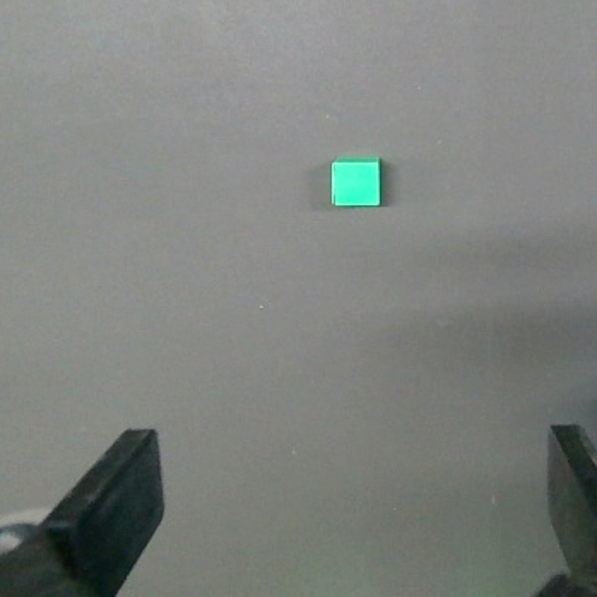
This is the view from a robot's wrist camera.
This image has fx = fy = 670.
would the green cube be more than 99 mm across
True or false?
False.
